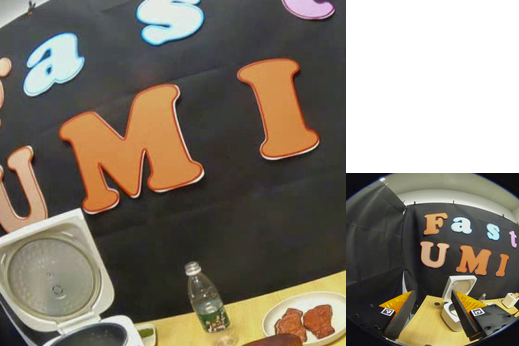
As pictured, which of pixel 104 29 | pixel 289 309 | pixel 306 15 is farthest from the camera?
pixel 104 29

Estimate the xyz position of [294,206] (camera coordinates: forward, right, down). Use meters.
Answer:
(0.698, 0.303, 0.090)

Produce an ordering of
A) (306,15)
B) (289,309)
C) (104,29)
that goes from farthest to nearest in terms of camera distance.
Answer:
1. (104,29)
2. (306,15)
3. (289,309)

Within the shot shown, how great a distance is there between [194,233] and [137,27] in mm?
680

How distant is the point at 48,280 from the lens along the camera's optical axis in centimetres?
52.0

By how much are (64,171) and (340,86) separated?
787 millimetres

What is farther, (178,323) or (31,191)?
(31,191)

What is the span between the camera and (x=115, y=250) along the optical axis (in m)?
0.80

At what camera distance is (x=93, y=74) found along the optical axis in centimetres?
80.1

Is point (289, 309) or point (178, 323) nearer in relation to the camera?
point (289, 309)

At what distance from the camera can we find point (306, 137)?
2.263 feet

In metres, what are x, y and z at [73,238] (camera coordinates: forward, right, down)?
(0.525, -0.190, 0.127)

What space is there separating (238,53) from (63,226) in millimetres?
620

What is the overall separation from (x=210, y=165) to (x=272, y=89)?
0.898 feet

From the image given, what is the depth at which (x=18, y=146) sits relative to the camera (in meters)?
0.86

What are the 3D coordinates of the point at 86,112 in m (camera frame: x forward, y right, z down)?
(0.803, -0.247, -0.194)

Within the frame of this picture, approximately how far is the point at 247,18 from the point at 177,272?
2.678 ft

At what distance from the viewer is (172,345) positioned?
1.905 ft

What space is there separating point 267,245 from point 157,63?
62.2cm

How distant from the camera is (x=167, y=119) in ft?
2.48

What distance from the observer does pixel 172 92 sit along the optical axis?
0.75 meters

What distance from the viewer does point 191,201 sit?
29.58 inches

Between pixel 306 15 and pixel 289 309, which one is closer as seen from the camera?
pixel 289 309
